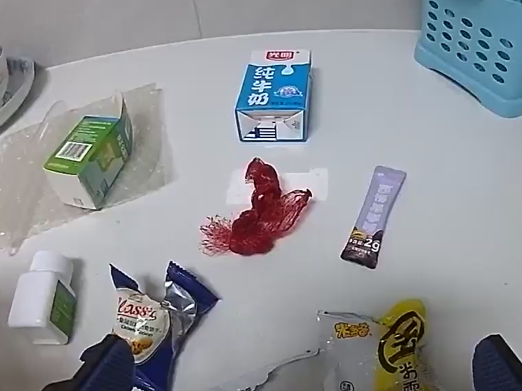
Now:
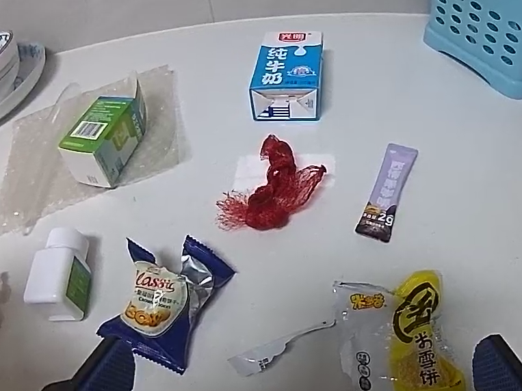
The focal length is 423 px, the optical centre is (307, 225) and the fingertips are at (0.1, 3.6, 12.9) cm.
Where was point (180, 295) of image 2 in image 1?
[162, 323]
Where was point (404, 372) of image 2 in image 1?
out of view
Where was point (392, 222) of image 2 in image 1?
[378, 248]
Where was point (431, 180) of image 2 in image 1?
[420, 203]
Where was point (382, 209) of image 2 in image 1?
[368, 234]
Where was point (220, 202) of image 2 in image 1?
[204, 227]
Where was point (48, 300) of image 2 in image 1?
[32, 324]
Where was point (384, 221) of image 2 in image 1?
[370, 247]
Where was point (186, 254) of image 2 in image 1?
[169, 280]
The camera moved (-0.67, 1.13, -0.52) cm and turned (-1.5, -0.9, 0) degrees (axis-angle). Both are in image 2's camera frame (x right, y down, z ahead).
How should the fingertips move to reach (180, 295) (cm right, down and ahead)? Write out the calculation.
In image 1: (162, 323)
Lens distortion: too large to triangulate
Estimated depth: about 26.8 cm
Right of the camera: about -8.4 cm
Down from the camera: about 4.7 cm
From the fingertips = (right, down, depth) - fingertips = (-8.4, 4.7, 26.8) - (0.1, 3.6, 12.9) = (-8.5, 1.1, 13.9) cm
Between the fingers? no
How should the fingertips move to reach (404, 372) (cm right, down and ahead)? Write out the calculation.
In image 1: out of view, so can't triangulate
Estimated depth: about 24.9 cm
Right of the camera: about 6.1 cm
Down from the camera: about 9.2 cm
From the fingertips = (right, down, depth) - fingertips = (6.1, 9.2, 24.9) - (0.1, 3.6, 12.9) = (6.0, 5.6, 12.0) cm
Between the fingers? no
